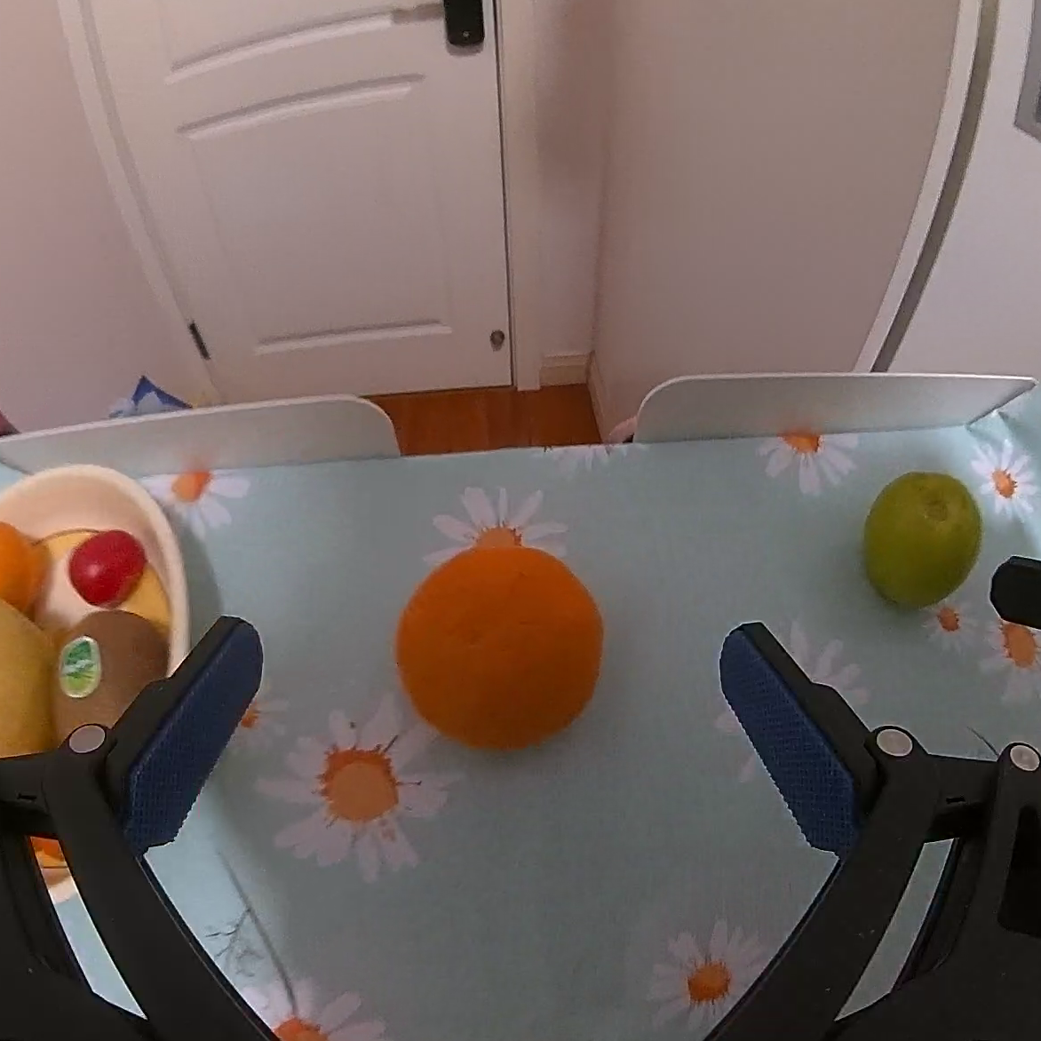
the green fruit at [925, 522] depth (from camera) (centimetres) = 15.2
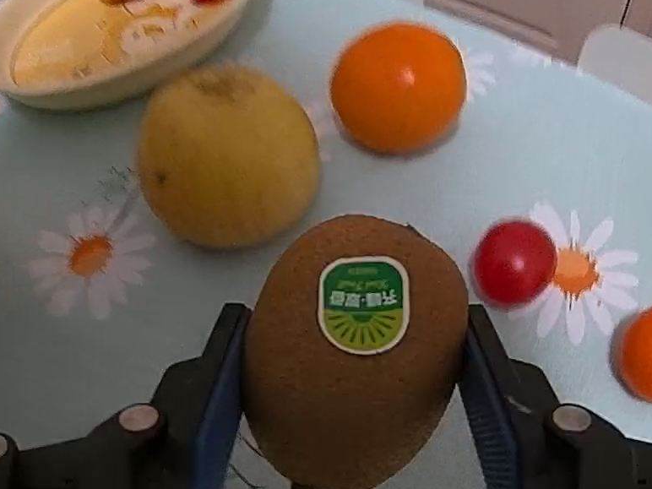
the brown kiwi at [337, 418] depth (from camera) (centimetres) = 9.0
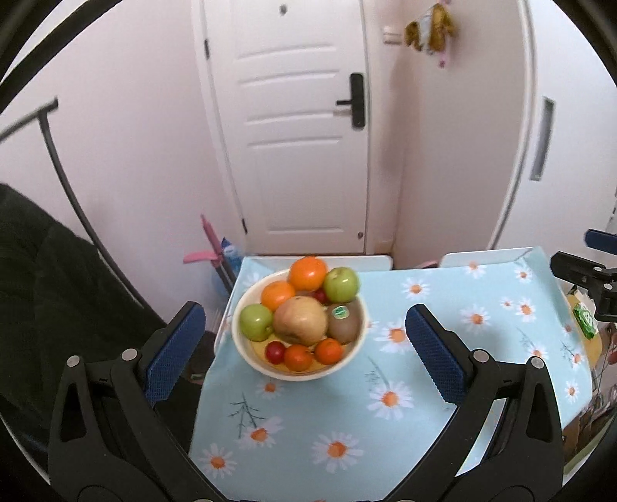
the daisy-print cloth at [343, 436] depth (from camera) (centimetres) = 21.2
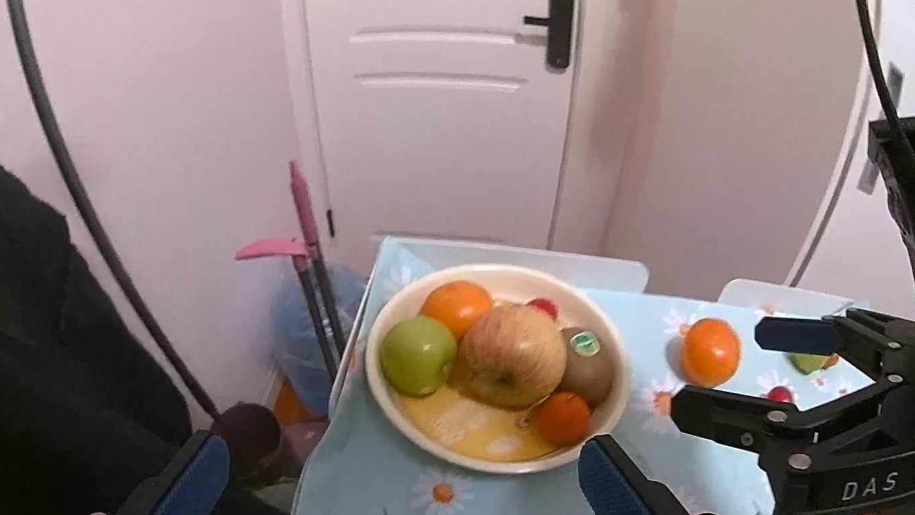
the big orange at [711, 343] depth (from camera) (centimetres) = 28.0
